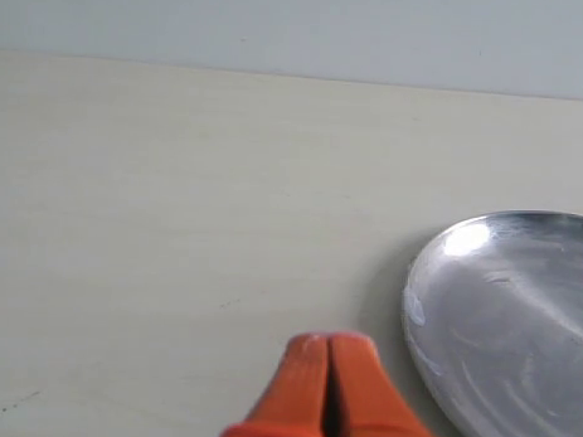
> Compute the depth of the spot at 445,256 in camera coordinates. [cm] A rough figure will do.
41
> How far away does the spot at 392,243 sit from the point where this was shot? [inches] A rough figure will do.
17
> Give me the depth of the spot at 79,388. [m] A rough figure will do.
0.32
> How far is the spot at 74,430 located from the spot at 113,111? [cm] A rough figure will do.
33
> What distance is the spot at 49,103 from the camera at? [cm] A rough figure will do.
56
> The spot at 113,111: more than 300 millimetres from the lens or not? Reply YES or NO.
YES
